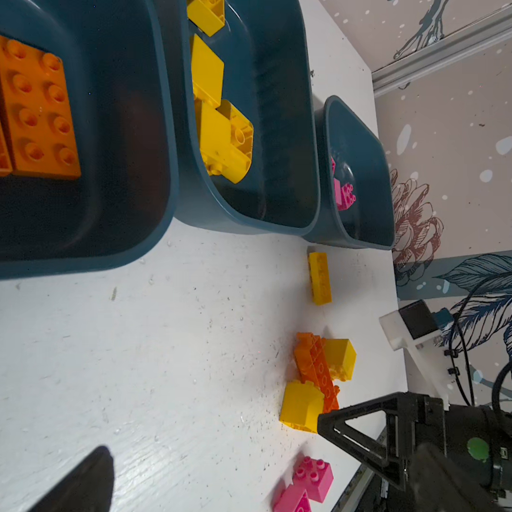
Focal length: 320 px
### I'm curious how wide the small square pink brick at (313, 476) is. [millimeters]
37 mm

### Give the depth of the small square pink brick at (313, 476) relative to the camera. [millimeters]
336 mm

